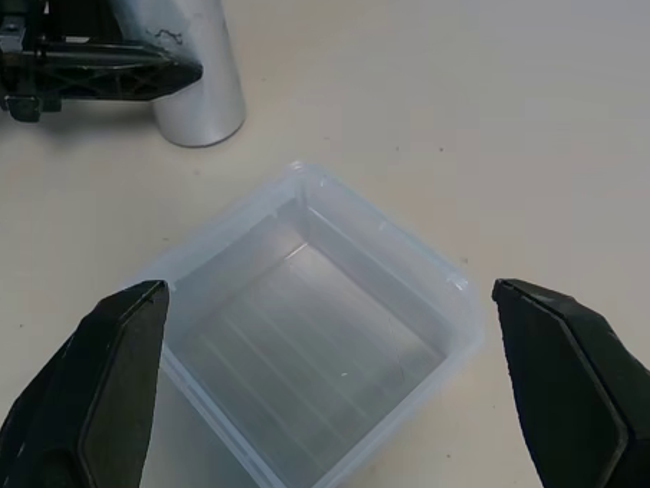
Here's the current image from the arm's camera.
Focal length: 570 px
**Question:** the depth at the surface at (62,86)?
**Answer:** 26.8 cm

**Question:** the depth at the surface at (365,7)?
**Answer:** 40.6 cm

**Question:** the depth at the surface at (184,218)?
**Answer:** 28.7 cm

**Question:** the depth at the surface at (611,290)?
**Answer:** 24.7 cm

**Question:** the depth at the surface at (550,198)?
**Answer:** 28.2 cm

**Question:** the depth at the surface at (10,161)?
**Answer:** 32.7 cm

